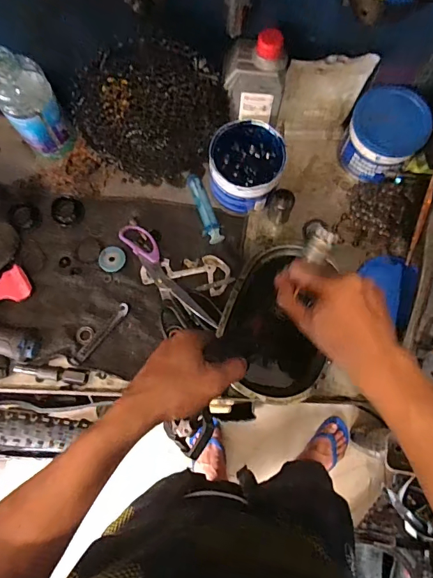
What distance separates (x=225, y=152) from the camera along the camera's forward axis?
0.60 metres

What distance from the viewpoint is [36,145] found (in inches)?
23.99

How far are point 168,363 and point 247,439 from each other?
1107 mm

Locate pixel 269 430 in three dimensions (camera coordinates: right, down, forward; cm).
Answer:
(17.6, 47.1, 138.2)

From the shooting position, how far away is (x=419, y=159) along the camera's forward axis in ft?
2.06

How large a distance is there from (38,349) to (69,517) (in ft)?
0.89

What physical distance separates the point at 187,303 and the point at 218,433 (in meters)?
0.81

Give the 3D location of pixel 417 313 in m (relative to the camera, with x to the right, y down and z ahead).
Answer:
(0.259, 0.032, 0.533)

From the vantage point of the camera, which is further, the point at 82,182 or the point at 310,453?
the point at 310,453

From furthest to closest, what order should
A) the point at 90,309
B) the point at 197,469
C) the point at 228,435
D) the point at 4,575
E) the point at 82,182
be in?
the point at 228,435 → the point at 197,469 → the point at 82,182 → the point at 90,309 → the point at 4,575

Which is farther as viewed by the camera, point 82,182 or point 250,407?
point 250,407

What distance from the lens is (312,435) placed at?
1341 millimetres

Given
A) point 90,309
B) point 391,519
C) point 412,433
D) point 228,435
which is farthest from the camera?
point 228,435

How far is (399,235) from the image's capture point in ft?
2.01

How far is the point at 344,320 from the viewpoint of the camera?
1.328ft

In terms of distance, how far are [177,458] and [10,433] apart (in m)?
0.56

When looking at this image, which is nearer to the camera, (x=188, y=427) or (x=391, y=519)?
(x=188, y=427)

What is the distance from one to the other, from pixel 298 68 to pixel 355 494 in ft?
4.06

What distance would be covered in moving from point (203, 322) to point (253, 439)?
0.95 m

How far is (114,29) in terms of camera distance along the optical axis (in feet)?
1.51

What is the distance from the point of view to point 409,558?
1.05 metres

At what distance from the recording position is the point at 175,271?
59.7cm

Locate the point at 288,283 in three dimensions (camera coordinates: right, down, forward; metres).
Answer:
(0.079, -0.005, 0.451)
